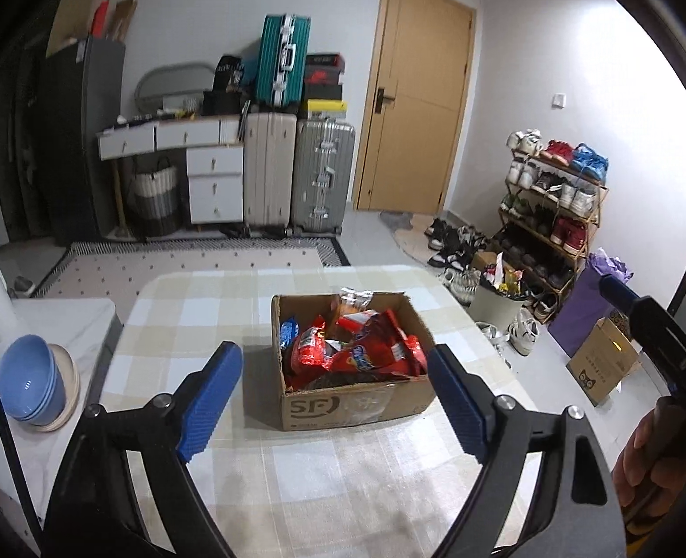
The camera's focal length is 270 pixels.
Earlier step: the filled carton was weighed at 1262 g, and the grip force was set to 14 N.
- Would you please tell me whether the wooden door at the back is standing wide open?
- No, the wooden door is closed.
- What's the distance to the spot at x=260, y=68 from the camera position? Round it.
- About 1.1 m from the camera.
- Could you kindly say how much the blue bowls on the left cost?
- Sorry, I can't tell their price.
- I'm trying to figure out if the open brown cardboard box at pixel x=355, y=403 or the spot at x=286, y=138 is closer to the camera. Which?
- I'd say the open brown cardboard box at pixel x=355, y=403.
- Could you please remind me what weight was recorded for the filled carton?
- 1262 g
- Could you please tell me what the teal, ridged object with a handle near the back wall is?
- A suitcase
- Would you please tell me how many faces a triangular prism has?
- Five faces
